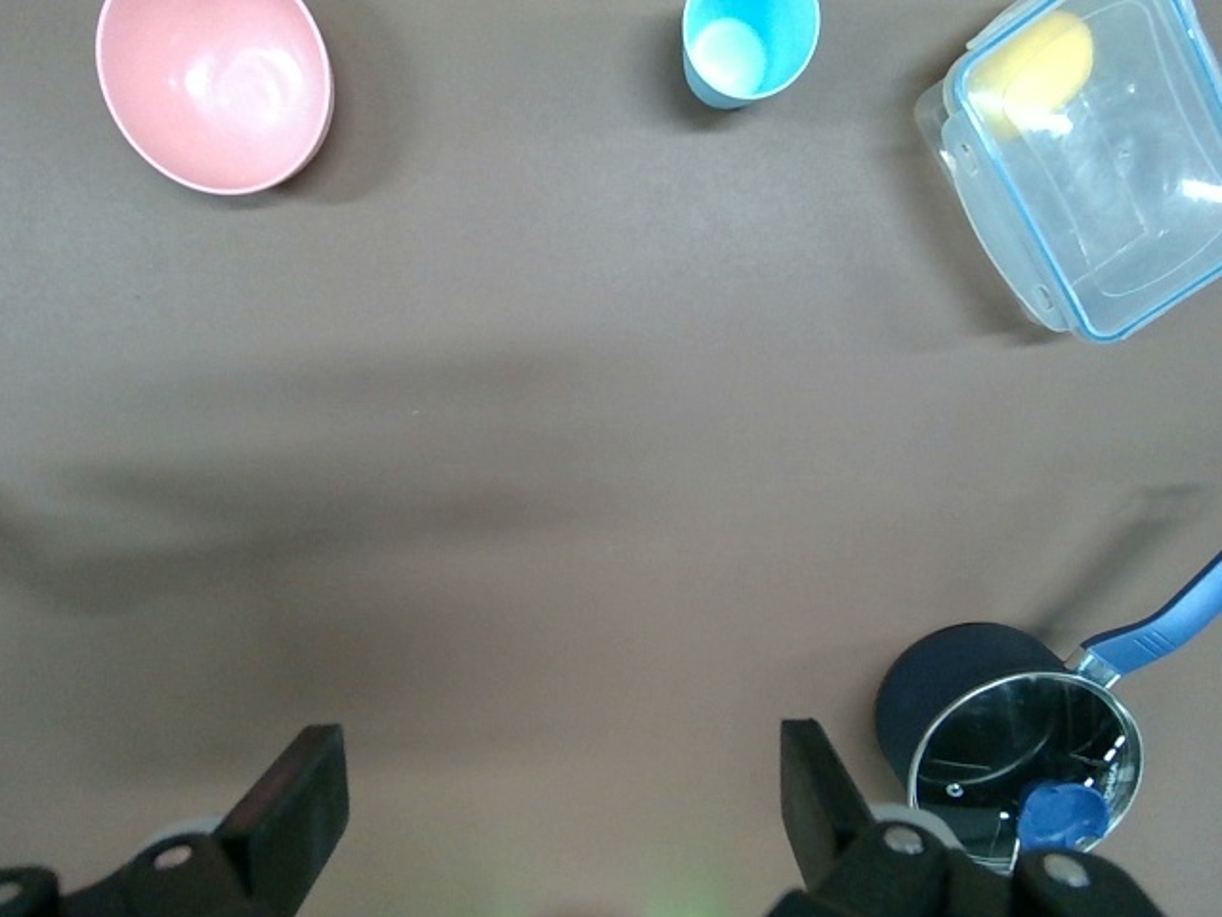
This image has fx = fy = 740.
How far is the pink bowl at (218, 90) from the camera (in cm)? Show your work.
Actual size ~ 13.3 cm
Opposite edges: (105, 97), (333, 97)
Apparent size = 333 - 105 = 228 px
Distance from the camera = focal length * actual size / apparent size = 740 * 13.3 / 228 = 43.2 cm
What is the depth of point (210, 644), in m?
0.58
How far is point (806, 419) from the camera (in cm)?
54.3
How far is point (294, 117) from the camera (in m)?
0.47
